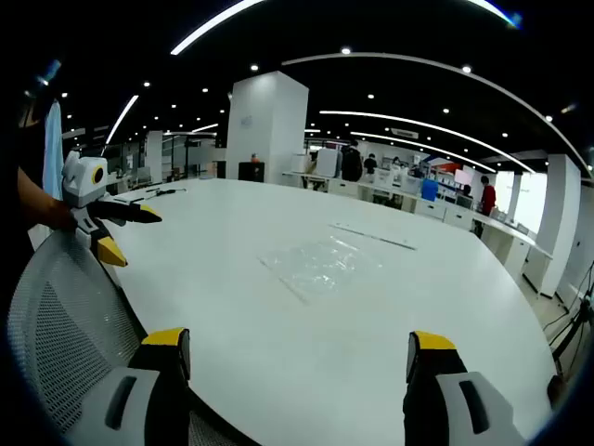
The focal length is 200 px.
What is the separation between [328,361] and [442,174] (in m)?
6.92

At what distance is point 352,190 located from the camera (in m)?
2.43

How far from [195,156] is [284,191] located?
5602 millimetres

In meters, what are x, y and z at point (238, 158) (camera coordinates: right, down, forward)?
(-0.957, -1.313, 2.933)

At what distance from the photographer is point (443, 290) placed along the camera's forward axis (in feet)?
1.06

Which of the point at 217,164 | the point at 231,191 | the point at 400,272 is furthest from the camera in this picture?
the point at 217,164

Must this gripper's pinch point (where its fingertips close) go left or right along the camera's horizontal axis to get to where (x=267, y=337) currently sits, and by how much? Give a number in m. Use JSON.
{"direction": "left", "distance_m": 0.048}

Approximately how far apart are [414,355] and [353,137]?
20.896 feet

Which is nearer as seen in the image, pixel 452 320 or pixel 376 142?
pixel 452 320

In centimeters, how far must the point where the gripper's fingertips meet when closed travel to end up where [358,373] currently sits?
12.1

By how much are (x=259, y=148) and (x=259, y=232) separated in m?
2.62

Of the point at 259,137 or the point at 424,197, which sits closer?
the point at 424,197

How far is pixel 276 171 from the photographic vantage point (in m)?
2.88

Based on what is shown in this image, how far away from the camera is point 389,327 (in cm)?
24.2

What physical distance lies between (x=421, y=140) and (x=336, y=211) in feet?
20.38

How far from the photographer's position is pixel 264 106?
97.40 inches

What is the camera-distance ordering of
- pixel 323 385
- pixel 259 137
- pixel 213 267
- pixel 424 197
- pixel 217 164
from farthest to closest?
pixel 217 164
pixel 259 137
pixel 424 197
pixel 213 267
pixel 323 385

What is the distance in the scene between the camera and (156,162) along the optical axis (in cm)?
477.0

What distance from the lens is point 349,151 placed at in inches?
95.74

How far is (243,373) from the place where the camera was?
0.17 meters

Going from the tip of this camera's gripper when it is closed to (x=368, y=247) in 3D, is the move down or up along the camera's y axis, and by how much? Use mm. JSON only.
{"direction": "up", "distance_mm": 30}

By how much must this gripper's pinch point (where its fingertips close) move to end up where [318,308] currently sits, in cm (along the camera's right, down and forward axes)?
(2.1, 4.9, 15.2)

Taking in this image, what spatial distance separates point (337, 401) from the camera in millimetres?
141

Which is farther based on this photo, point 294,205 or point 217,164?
point 217,164

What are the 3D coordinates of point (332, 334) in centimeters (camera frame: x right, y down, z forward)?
(4.6, 12.6, 23.1)

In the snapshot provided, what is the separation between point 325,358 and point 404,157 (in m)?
6.54

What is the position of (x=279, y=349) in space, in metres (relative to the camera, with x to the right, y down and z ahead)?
(-0.020, 0.131, 0.203)
